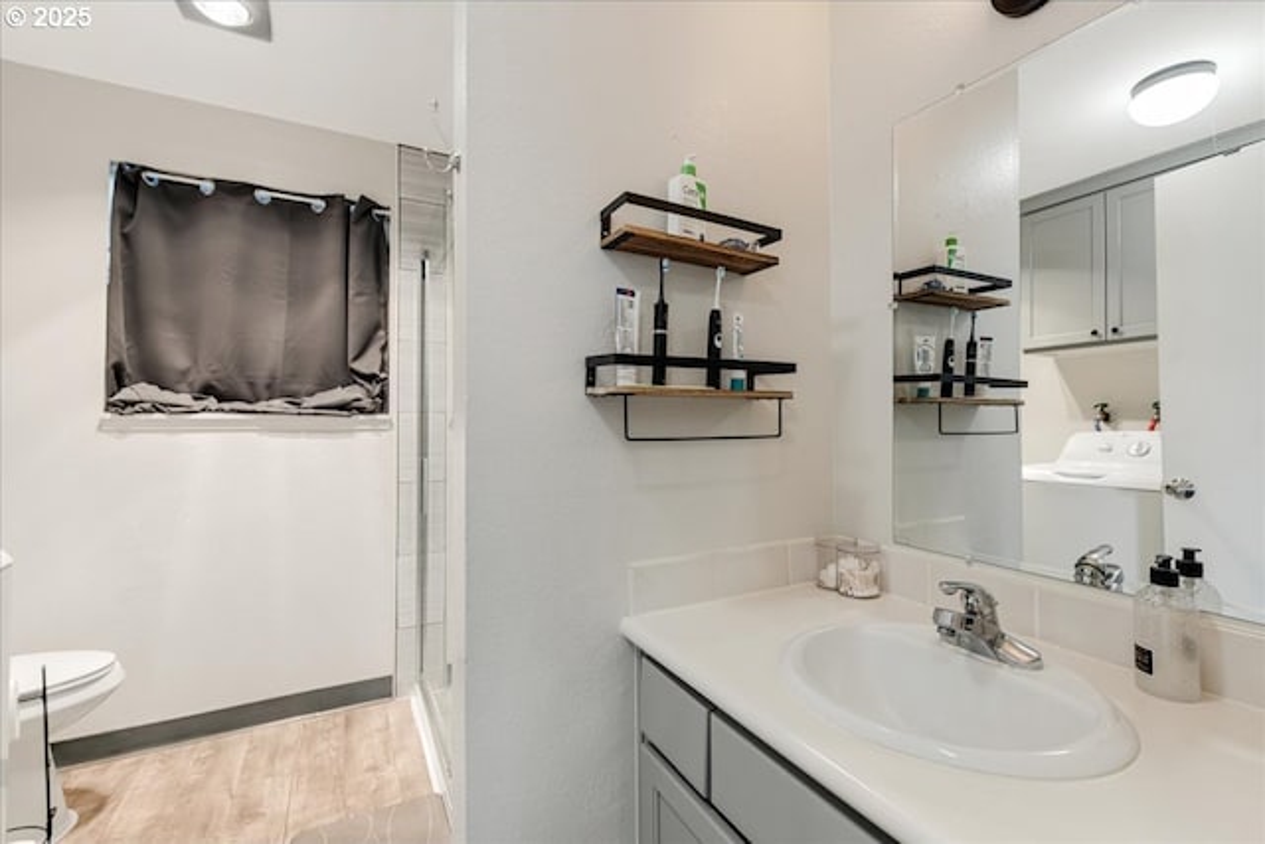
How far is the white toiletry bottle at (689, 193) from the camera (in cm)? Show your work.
Edges: (689, 156), (685, 236)
Real size ≈ 15.8 cm
Size in the image = √((689 − 685)² + (236 − 156)²) = 80 px
Focal length ≈ 550 px
Depth = focal length × real size / size in the image = 550 × 15.8 / 80 = 108.6 cm
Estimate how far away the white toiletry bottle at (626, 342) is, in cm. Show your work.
Edges: (626, 287), (626, 386)
Real size ≈ 18.7 cm
Size in the image = 386 − 287 = 99 px
Depth = focal length × real size / size in the image = 550 × 18.7 / 99 = 103.9 cm
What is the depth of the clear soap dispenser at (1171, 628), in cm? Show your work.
Edges: (1166, 555), (1168, 699)
Real size ≈ 19.5 cm
Size in the image = √((1168 − 1166)² + (699 − 555)²) = 144 px
Depth = focal length × real size / size in the image = 550 × 19.5 / 144 = 74.5 cm
